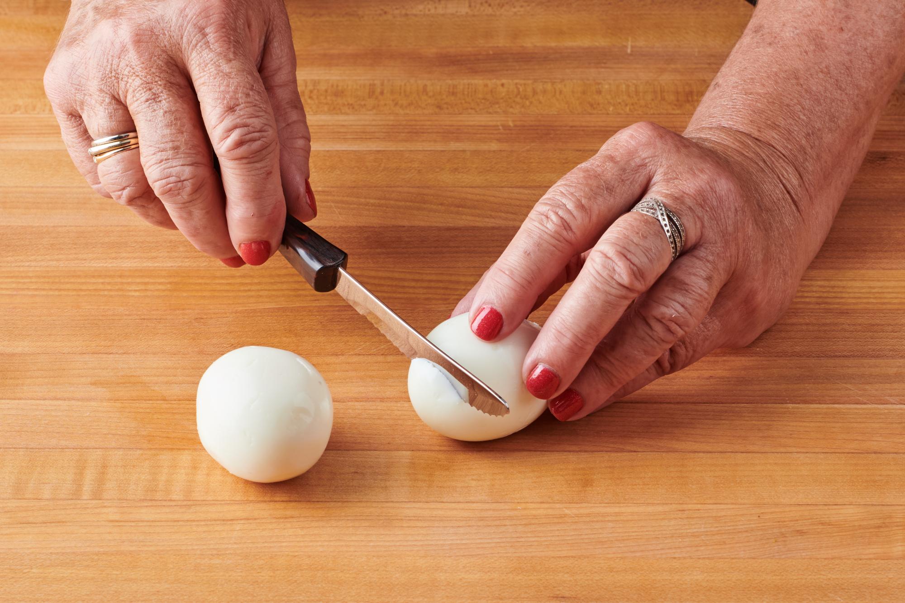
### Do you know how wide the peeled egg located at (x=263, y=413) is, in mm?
around 44 millimeters

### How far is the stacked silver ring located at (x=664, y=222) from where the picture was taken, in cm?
around 38.7 centimeters

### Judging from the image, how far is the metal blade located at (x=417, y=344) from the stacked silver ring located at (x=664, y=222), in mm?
around 89 millimeters

